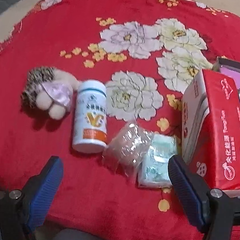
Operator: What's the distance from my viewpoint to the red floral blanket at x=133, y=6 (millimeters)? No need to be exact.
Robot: Around 511 mm.
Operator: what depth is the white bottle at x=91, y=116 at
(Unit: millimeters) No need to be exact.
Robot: Around 246 mm.
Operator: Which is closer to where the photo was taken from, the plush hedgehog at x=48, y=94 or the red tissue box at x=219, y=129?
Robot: The red tissue box.
